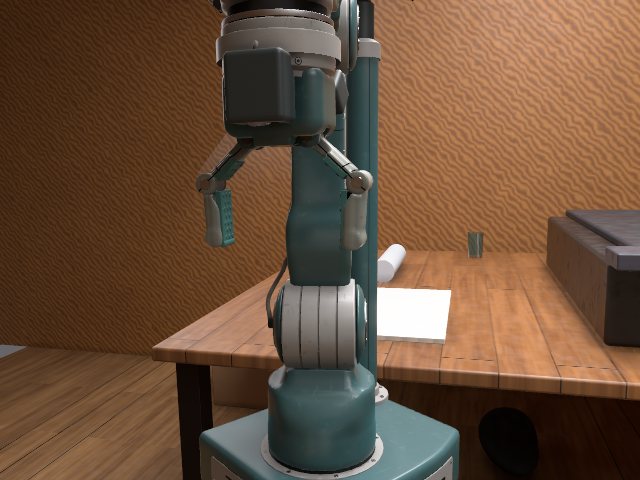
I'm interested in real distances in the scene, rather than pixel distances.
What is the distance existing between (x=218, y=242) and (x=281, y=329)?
0.373m

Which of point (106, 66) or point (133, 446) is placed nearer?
point (133, 446)

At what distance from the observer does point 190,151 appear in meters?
3.260

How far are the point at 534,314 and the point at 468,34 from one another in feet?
5.473

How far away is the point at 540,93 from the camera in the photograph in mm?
2727

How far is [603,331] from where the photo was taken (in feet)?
4.584

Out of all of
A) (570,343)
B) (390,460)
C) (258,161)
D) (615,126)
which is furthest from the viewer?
(258,161)

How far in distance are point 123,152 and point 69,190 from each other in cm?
47.4

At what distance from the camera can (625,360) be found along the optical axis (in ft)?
4.255

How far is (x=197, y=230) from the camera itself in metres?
3.323

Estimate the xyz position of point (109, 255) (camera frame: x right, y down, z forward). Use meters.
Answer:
(-1.343, 0.099, 3.509)

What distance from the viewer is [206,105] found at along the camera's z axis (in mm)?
3192

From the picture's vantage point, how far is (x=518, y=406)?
8.904ft

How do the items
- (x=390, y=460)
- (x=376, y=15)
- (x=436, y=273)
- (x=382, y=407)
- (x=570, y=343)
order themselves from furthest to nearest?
1. (x=376, y=15)
2. (x=436, y=273)
3. (x=570, y=343)
4. (x=382, y=407)
5. (x=390, y=460)

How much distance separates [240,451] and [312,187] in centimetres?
36.7

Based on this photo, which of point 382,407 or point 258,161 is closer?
point 382,407

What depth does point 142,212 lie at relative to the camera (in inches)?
133.95

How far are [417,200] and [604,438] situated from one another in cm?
140.9

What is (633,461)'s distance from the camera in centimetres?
220.7

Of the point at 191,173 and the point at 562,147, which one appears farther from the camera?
the point at 191,173

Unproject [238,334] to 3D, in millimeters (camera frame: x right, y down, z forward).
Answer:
(-231, 268, 1558)

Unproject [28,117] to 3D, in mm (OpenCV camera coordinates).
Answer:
(-1864, -783, 3517)

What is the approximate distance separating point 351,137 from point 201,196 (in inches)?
101.14
